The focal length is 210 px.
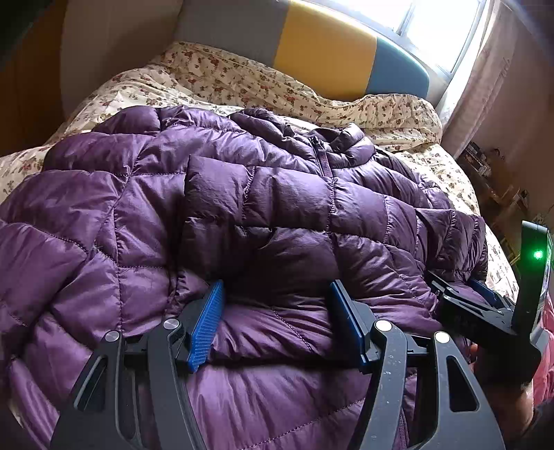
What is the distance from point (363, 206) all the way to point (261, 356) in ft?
0.378

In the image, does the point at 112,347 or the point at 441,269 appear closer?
the point at 112,347

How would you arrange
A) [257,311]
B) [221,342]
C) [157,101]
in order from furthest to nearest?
[157,101]
[257,311]
[221,342]

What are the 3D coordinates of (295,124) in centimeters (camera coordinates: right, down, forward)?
(4.0, -22.1, 40.1)

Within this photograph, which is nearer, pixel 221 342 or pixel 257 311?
pixel 221 342

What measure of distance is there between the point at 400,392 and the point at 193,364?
6.8cm

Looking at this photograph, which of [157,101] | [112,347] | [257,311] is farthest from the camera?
[157,101]

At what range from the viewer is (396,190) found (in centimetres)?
20.6

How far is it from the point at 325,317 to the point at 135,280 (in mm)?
97

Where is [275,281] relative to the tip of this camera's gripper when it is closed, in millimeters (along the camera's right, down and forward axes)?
(0, -7, -15)

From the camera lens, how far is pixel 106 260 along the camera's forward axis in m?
0.078

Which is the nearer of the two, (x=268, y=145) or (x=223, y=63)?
(x=268, y=145)

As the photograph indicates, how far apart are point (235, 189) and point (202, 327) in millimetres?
75

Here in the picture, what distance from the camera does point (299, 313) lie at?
0.107 meters

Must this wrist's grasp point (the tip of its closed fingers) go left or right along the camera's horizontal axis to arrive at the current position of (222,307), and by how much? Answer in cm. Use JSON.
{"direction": "left", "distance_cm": 2.9}

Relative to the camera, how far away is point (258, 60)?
0.550 m

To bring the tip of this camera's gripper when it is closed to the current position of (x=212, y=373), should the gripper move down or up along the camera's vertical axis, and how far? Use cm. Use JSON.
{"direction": "down", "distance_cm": 3.2}

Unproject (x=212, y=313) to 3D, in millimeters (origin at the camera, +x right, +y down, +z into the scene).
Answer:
(-30, 39, 93)

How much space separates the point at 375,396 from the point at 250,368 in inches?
2.55

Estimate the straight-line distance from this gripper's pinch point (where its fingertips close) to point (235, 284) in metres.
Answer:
0.026

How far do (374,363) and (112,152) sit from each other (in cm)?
18.9

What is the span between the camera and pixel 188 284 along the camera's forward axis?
101mm

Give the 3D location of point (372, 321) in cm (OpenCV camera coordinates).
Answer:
(4.2, 3.9, 8.0)

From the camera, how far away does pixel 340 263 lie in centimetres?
12.3

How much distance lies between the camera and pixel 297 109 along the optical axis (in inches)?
25.24

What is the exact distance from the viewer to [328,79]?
62.1cm

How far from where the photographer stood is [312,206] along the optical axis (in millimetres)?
125
